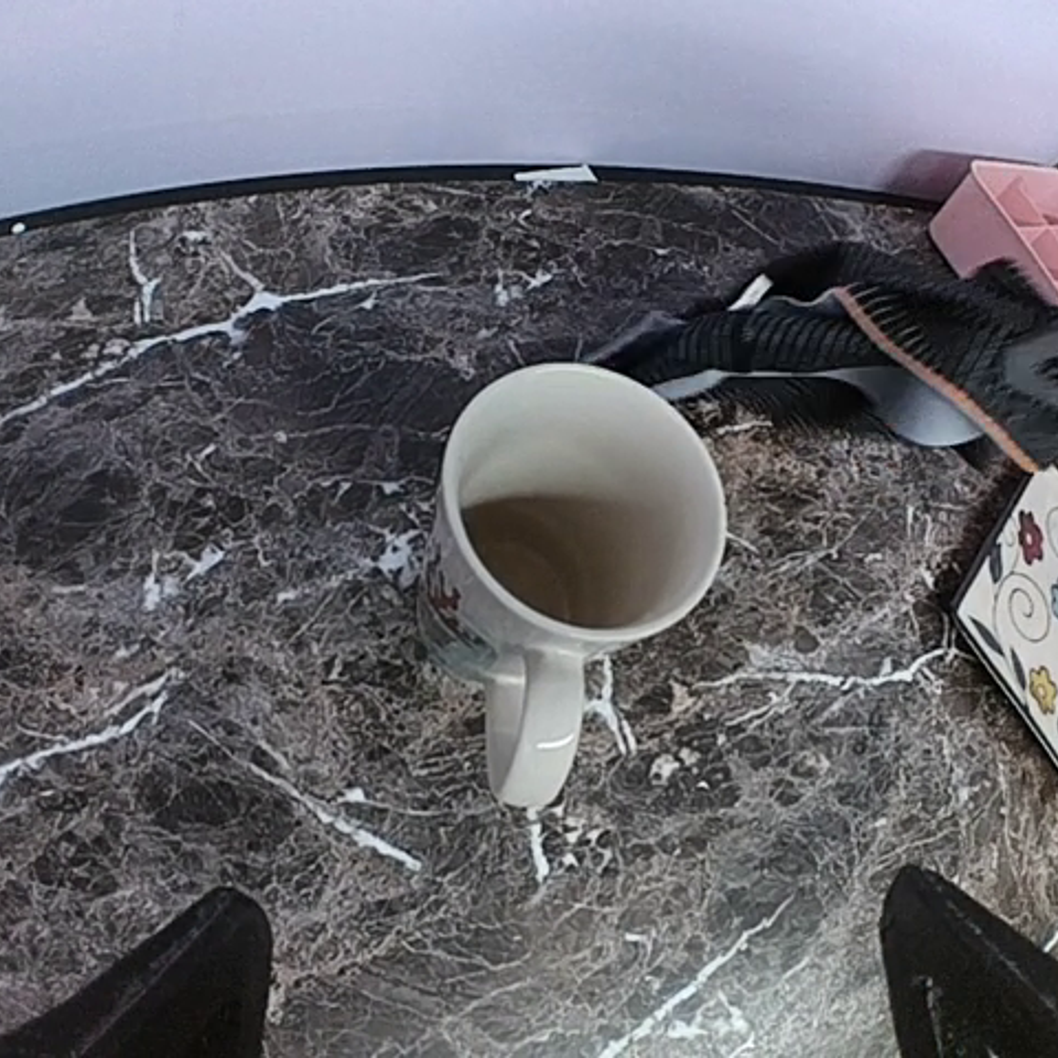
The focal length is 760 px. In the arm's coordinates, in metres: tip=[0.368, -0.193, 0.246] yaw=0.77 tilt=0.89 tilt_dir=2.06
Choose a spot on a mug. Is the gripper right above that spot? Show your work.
Mug: at (576, 541)
Where the gripper would land: (399, 876)
Offset right in the picture ≈ 0.062 m
Offset up in the picture ≈ 0.140 m
Picture right, in the arm's axes = (cos(yaw), sin(yaw)) = (cos(0.77), sin(0.77)) = (0.718, 0.696)
Picture up, in the arm's axes = (-sin(yaw), cos(yaw)) = (-0.696, 0.718)
Move = offset right · picture right + offset up · picture up = 0.062 · (0.718, 0.696) + 0.140 · (-0.696, 0.718) = (-0.053, 0.144) m
Goal = tip + move = (0.368, -0.193) + (-0.053, 0.144) = (0.315, -0.049) m
Length of the move = √((-0.053)² + 0.144²) = 0.153 m
Lined up (within 0.02 m)? 0.153 ≥ 0.02, so no
